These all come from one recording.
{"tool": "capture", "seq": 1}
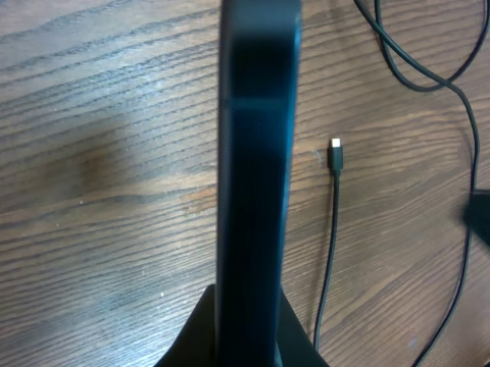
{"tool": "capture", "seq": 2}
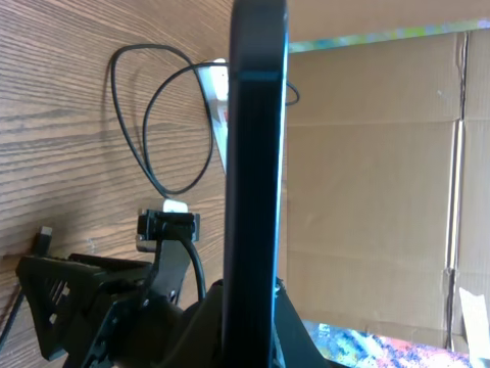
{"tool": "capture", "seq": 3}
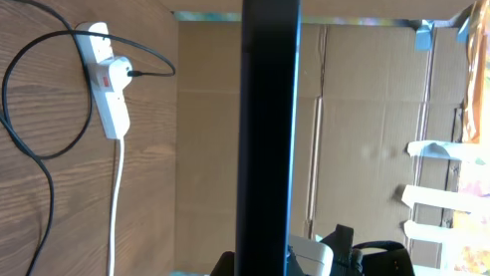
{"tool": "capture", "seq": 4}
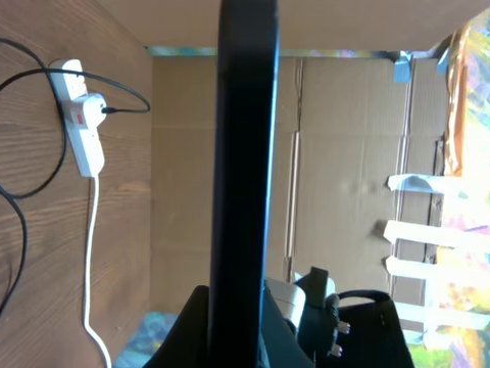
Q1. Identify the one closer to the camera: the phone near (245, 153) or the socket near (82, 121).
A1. The phone is nearer.

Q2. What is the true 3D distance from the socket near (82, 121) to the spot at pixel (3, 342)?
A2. Just about 33.2 cm.

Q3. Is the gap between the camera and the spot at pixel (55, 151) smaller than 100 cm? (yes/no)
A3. Yes

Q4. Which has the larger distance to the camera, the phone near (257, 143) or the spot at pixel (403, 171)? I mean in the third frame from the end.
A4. The spot at pixel (403, 171) lies farther out.

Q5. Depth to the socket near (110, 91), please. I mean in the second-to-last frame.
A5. It's roughly 53.8 cm from the lens.

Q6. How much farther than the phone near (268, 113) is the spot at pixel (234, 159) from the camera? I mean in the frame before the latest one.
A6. 97.7 cm, approximately.

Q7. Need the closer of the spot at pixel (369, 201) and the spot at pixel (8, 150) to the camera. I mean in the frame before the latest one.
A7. The spot at pixel (8, 150), I think.

